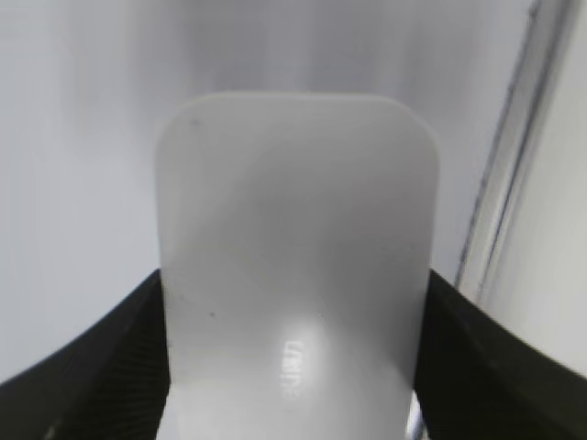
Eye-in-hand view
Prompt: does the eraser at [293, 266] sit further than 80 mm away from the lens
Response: Yes

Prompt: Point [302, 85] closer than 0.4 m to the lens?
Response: Yes

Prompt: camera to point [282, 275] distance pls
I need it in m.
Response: 0.106 m

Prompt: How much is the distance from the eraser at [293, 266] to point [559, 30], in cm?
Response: 16.9 cm

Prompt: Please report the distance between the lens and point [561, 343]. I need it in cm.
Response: 25.0 cm

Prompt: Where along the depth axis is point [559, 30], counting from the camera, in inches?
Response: 7.6 in

